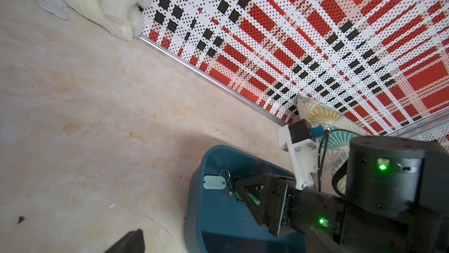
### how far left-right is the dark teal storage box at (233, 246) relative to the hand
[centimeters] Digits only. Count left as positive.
-1.7

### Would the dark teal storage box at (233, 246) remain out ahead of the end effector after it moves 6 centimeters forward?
Yes.

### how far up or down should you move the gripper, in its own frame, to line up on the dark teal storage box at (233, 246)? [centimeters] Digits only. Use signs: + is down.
18.4

